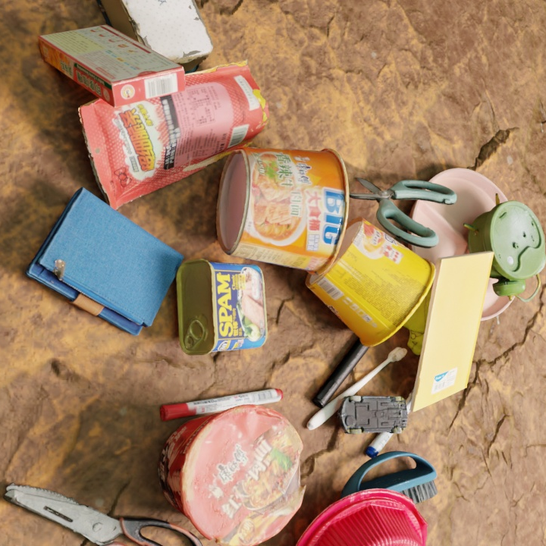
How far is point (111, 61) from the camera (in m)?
0.684
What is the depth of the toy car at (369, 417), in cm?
88.4
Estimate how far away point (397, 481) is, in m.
0.856
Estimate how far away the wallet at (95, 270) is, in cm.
71.9
